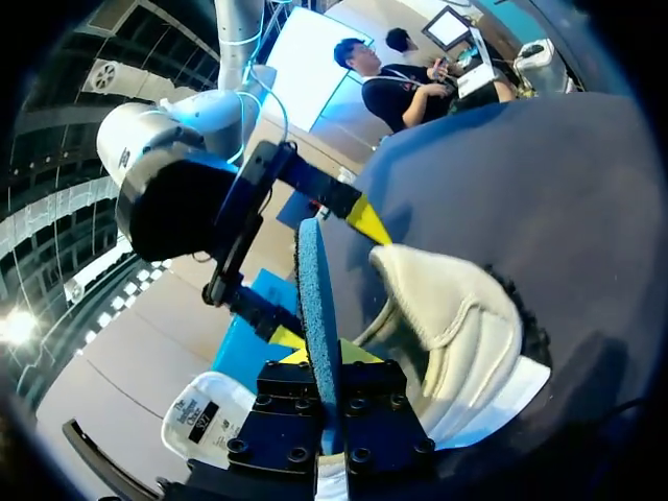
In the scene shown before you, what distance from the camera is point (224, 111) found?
0.712ft

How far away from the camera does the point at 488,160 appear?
0.698 feet

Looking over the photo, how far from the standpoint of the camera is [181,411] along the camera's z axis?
90mm

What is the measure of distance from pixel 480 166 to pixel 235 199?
285mm

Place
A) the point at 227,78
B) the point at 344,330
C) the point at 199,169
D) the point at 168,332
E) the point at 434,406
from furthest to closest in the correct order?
1. the point at 168,332
2. the point at 227,78
3. the point at 344,330
4. the point at 199,169
5. the point at 434,406

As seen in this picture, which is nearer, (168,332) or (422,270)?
(422,270)

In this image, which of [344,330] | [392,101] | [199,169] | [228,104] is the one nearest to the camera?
[199,169]

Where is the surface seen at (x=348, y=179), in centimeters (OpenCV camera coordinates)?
(12.7, -62.1, 172.2)

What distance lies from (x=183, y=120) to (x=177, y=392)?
1842 millimetres

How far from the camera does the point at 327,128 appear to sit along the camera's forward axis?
6.039ft

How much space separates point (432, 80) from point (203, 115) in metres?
1.27

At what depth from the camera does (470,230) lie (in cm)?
20.2

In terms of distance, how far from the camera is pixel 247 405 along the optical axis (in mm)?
118

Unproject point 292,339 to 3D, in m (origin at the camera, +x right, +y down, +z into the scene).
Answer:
(-0.029, 0.062, 0.152)

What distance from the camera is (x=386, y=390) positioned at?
2.71 inches

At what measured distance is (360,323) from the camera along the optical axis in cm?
29.7

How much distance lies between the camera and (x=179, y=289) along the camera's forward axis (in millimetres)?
1965

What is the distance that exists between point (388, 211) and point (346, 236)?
18.1 centimetres

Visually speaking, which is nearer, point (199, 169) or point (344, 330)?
point (199, 169)

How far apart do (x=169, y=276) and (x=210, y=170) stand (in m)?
2.61

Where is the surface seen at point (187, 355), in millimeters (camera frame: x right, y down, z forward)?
(-1265, 873, 1476)

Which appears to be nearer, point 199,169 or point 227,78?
point 199,169

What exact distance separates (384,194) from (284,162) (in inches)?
15.70
